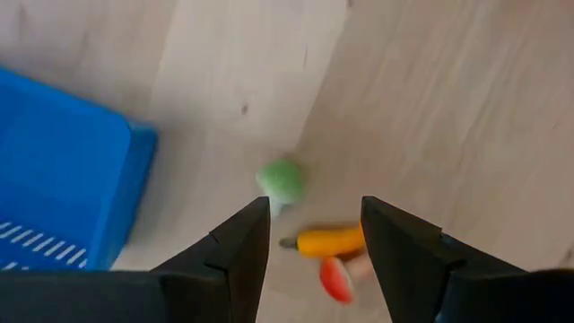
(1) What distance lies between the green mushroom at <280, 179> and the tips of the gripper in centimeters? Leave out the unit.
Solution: 4.9
